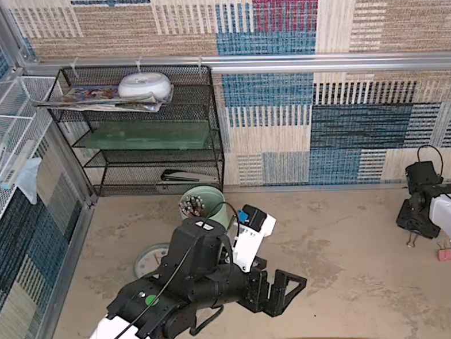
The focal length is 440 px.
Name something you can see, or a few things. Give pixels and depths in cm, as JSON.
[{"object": "magazines on shelf", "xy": [75, 96], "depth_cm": 92.7}, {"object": "black wire shelf rack", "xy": [134, 131], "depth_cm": 100.2}, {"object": "white oval device", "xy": [139, 86], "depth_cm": 90.5}]
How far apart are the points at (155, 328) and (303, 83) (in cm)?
73.0
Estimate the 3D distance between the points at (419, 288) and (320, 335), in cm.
26.8
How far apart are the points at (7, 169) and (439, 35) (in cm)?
89.9
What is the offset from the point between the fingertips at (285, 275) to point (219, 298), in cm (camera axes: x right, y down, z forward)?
-9.2, 1.9, -11.8
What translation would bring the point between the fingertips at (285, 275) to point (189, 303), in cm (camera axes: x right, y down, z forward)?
-12.0, 1.5, -18.1
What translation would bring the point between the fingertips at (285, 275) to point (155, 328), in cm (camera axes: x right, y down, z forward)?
-14.8, 3.6, -23.1
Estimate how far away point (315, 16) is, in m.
0.90
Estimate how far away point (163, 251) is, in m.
1.06
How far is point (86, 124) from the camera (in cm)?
107.2
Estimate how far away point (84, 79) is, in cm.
95.7
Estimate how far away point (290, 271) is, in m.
1.05
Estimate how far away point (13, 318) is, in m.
0.92
